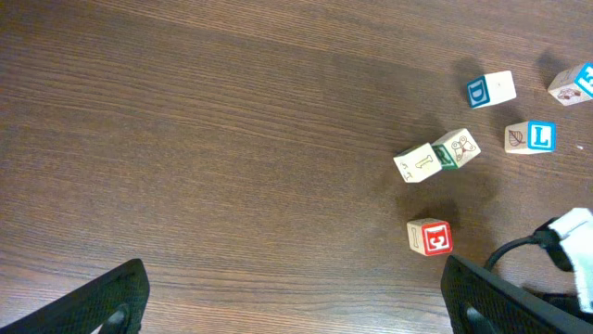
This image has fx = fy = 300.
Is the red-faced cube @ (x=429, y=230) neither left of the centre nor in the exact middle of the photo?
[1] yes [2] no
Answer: 1
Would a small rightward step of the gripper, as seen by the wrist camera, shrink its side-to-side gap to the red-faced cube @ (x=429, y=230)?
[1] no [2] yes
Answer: 2
